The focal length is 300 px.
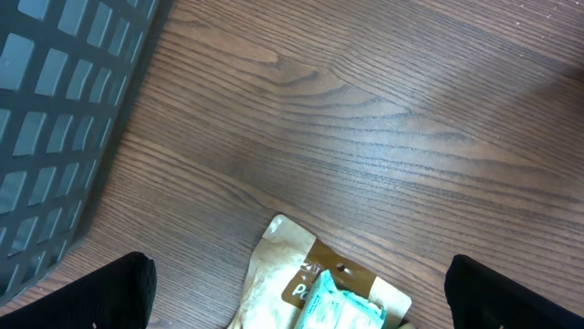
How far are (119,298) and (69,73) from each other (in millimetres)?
154

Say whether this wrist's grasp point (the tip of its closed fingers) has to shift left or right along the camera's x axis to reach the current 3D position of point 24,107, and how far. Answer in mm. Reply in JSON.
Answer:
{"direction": "left", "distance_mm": 139}

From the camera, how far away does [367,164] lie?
277 mm

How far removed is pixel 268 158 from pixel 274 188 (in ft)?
0.095

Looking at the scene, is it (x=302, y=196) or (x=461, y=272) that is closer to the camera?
(x=461, y=272)

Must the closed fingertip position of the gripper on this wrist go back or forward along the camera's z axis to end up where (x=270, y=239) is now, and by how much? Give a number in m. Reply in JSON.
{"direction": "forward", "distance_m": 0.178}

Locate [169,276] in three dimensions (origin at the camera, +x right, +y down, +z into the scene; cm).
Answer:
(-12.3, 11.0, 29.1)

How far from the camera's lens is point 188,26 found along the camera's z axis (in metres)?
0.273

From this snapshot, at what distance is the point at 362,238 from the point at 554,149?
194 mm

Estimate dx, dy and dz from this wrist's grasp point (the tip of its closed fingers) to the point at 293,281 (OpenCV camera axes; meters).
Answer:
(0.001, 0.071, 0.170)

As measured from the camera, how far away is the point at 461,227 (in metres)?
0.278

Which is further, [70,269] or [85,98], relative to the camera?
[70,269]

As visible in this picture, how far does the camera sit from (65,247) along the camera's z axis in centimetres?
25.2

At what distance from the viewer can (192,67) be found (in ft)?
0.905

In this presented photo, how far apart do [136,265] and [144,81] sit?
23.5cm

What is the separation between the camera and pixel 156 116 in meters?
0.280

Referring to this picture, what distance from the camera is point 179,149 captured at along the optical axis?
28.2cm

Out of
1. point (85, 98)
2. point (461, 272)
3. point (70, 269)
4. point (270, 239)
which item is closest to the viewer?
point (461, 272)

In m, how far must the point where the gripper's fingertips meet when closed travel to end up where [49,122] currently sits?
0.174

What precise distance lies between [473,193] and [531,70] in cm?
12.2

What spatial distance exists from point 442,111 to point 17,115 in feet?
1.000

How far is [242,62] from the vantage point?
0.274 meters

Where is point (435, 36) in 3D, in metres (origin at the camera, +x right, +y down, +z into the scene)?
(0.129, -0.117, 0.267)

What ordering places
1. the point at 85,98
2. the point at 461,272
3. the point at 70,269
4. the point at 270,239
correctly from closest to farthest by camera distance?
the point at 461,272
the point at 85,98
the point at 270,239
the point at 70,269

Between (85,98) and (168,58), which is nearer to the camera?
(85,98)

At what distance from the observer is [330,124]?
27.5 centimetres

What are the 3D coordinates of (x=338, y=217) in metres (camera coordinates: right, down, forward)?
(0.042, 0.049, 0.281)
